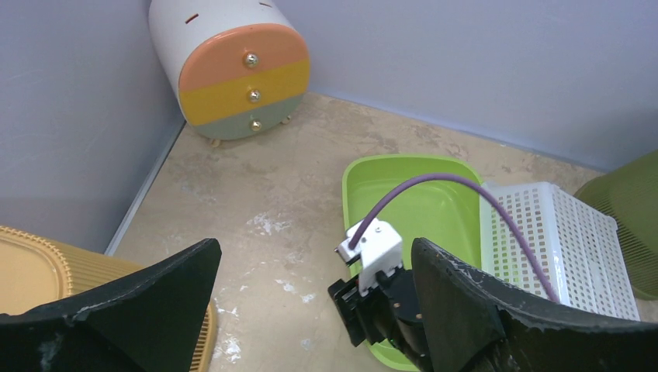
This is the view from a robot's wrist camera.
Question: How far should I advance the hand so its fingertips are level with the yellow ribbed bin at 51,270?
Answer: ~1.3 inches

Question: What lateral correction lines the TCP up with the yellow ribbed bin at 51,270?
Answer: Left: 7.7 inches

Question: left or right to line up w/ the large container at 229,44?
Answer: Left

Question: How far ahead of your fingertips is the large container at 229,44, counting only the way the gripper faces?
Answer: ~15.0 inches

